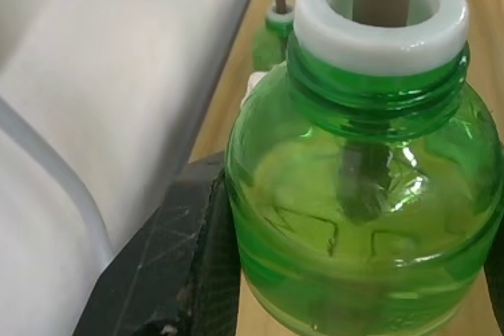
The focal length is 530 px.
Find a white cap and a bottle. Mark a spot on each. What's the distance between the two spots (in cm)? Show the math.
White cap: pixel (432, 39), depth ≈ 6.2 cm
Bottle: pixel (366, 180), depth ≈ 7.0 cm
Gap across the image ≈ 1.9 cm
Depth gap = 7.0 - 6.2 = 0.8 cm
Distance = √(gap across the image² + depth gap²) = √(1.9² + 0.8²) = 2.1 cm
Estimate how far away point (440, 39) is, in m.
0.062
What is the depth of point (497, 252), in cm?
8.2
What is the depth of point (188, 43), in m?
0.361
